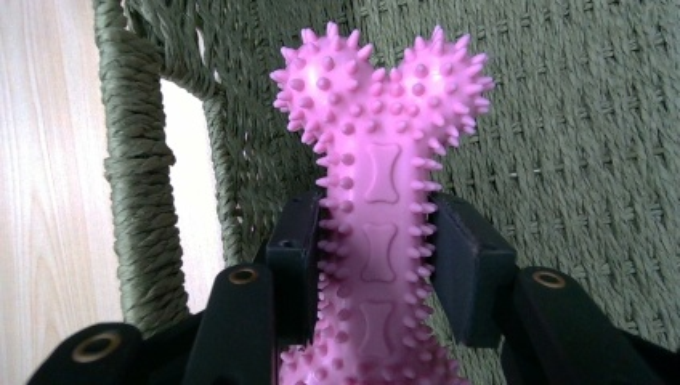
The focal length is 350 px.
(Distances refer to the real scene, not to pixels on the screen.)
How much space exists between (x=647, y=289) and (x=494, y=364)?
0.252 ft

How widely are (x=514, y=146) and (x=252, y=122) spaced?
128 millimetres

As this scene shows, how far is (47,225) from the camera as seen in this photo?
228mm

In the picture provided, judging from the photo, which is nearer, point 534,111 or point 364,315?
point 364,315

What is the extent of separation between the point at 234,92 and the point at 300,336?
110mm

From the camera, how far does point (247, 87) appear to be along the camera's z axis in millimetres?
165

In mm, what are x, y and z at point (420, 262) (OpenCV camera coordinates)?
(19, 16, 79)

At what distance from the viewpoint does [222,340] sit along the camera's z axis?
0.05 m

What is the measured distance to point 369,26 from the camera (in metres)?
0.19

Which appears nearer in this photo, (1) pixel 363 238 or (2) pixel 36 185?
(1) pixel 363 238

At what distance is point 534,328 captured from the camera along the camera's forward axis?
0.181 feet

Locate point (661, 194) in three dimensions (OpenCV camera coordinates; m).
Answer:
(0.148, 0.001, 0.159)

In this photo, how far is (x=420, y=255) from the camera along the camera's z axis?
0.256 ft

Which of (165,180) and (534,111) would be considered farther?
(534,111)

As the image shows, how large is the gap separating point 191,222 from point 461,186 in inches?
6.05

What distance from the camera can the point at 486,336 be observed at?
71 mm

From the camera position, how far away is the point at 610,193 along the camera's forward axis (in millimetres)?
163

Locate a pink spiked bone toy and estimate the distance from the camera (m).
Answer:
(377, 161), 0.074 m
